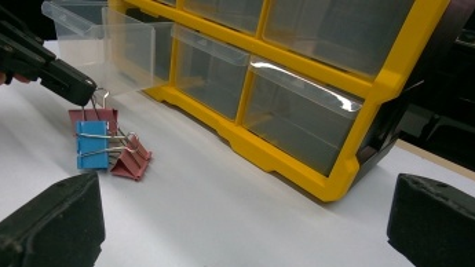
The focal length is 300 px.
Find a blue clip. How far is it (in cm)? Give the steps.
Pixel: (91, 130)
Opposite edges: (77, 145), (108, 145)
Apparent size = 108 - 77 = 31 px
Real size: about 2.6 cm
Distance = focal length * real size / apparent size = 300 * 2.6 / 31 = 25.2 cm
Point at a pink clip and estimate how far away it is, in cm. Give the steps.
Pixel: (130, 167)
Opposite edges: (124, 176), (142, 146)
Apparent size = sqrt((142 - 124)^2 + (176 - 146)^2) = 35 px
Real size: about 3.4 cm
Distance = focal length * real size / apparent size = 300 * 3.4 / 35 = 29.1 cm
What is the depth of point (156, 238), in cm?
22.2
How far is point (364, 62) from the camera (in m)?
0.230
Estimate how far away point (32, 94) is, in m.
0.368
